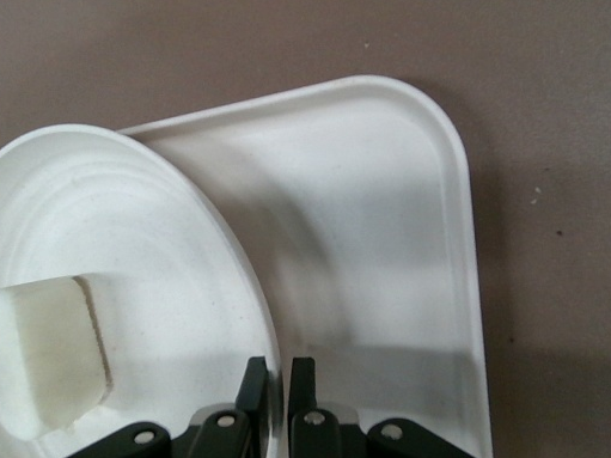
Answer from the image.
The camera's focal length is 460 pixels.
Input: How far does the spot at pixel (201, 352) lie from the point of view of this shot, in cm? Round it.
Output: Roughly 19 centimeters from the viewpoint.
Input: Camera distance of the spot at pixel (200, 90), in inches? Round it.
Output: Maybe 7 inches.
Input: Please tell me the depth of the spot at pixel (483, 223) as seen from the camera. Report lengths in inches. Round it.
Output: Depth: 6 inches.
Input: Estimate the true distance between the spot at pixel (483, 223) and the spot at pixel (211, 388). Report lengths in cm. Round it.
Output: 13 centimeters
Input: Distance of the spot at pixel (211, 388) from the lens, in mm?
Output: Estimated at 192 millimeters.
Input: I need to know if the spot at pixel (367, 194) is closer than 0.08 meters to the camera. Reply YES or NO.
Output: NO
